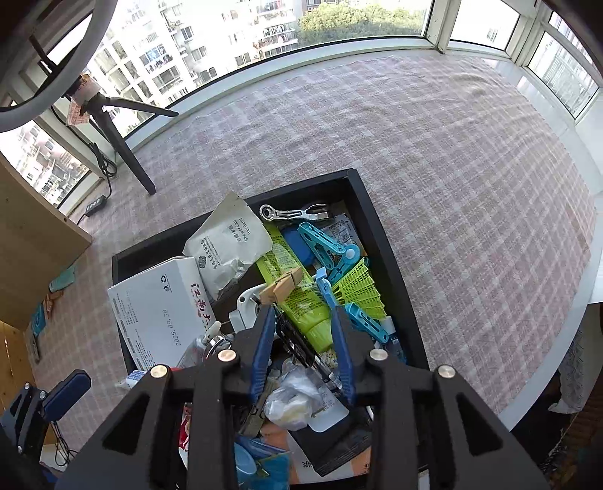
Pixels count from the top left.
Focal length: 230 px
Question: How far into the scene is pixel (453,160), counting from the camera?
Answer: The depth is 28.3 cm.

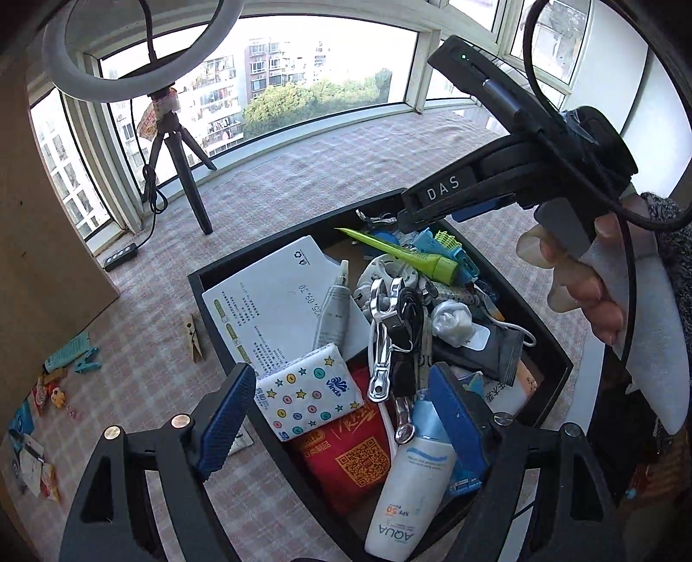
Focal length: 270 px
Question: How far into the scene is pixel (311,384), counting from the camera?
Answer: The depth is 19.0 cm.

